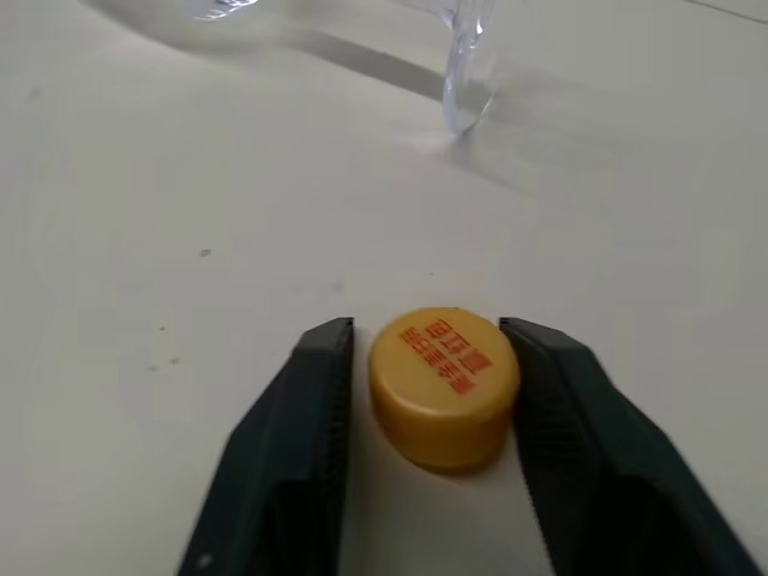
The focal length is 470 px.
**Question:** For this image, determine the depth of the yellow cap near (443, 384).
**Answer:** 8.7 cm

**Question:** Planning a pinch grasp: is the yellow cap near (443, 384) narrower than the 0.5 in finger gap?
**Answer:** nope

